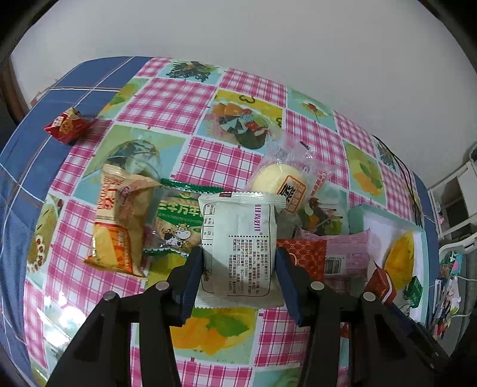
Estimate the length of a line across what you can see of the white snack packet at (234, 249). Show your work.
Actual size ≈ 4.7 cm
Edges: (203, 249), (275, 250)
Apparent size = √((275 − 203)² + (250 − 249)²) = 72 px
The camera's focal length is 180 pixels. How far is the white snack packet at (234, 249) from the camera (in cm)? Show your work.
Distance from the camera = focal length × actual size / apparent size = 180 × 4.7 / 72 = 11.8 cm
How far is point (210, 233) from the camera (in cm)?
11.7
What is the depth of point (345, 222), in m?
0.229
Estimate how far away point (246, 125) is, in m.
0.243
